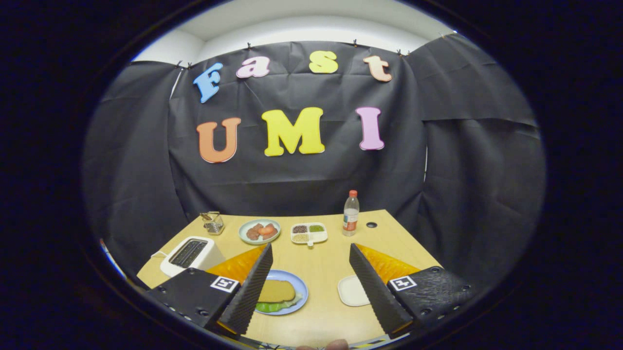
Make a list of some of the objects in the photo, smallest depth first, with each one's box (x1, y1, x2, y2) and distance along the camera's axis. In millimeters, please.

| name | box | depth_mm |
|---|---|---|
| blue plate | [255, 269, 309, 315] | 339 |
| clear plastic bottle | [343, 190, 359, 236] | 597 |
| white divided tray | [291, 222, 328, 247] | 604 |
| orange letter U | [197, 118, 241, 163] | 808 |
| yellow letter M | [262, 107, 325, 157] | 852 |

